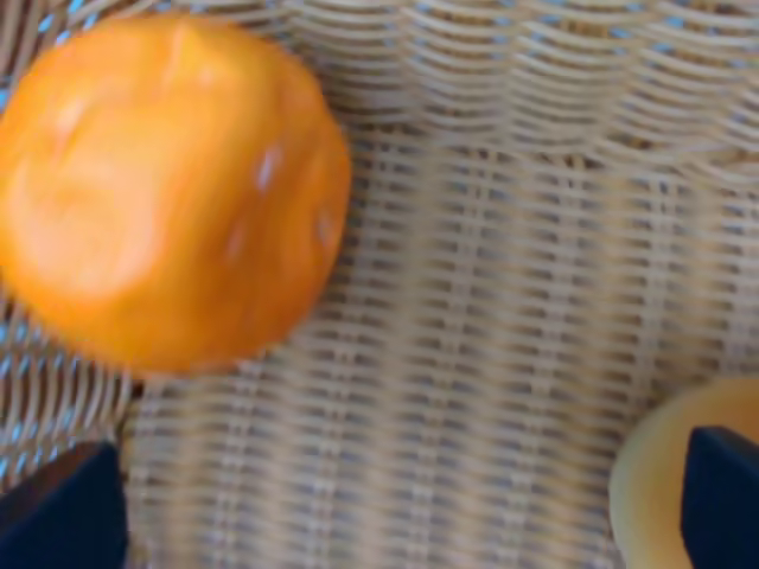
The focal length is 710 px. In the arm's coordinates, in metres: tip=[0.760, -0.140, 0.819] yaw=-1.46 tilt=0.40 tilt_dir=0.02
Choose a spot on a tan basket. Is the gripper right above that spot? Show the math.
Tan basket: at (547, 272)
Going straight down, the gripper lands at: (383, 403)
Gap right in the picture ≈ 0.045 m
Gap up in the picture ≈ 0.036 m
Picture right, in the arm's axes = (cos(yaw), sin(yaw)) = (cos(-1.46), sin(-1.46)) = (0.111, -0.994)
Picture up, in the arm's axes = (-sin(yaw), cos(yaw)) = (0.994, 0.111)
Move = gap right · picture right + gap up · picture up = 0.045 · (0.111, -0.994) + 0.036 · (0.994, 0.111) = (0.041, -0.041) m
New position = tip + move = (0.760, -0.140) + (0.041, -0.041) = (0.801, -0.181) m
Length of the move = √(0.041² + (-0.041)²) = 0.058 m
Lined up (within 0.02 m)? 0.058 ≥ 0.02, so no
